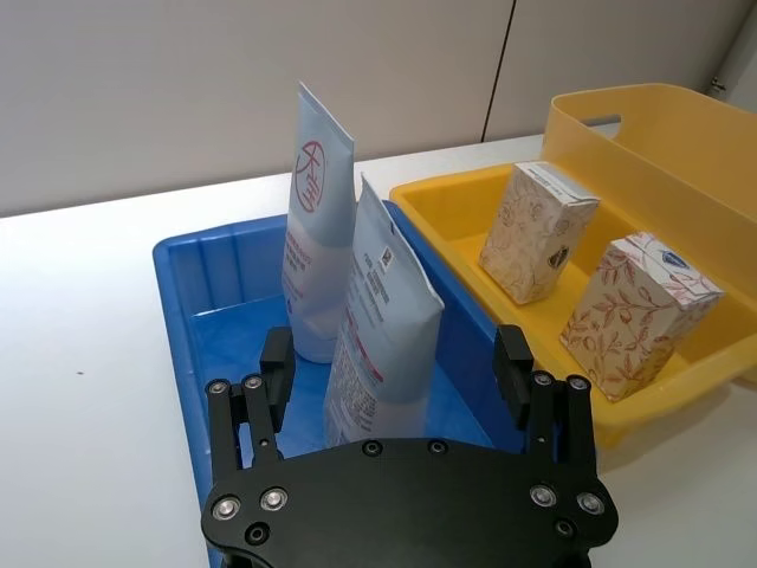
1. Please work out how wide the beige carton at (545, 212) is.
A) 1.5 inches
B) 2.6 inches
B
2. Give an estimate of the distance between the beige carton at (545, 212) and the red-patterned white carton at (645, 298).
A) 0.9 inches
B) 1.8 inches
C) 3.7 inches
C
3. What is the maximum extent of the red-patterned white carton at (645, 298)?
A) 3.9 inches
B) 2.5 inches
A
